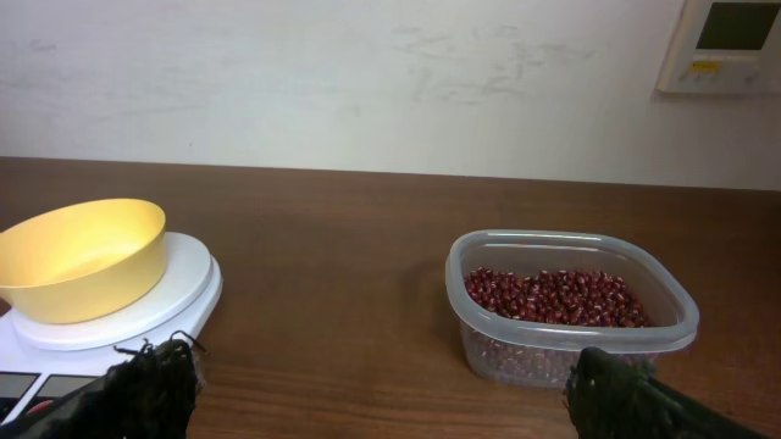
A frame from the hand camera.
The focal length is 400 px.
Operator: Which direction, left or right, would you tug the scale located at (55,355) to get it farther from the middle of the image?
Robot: Left.
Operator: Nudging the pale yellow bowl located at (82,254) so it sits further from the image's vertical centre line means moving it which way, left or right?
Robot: Left.
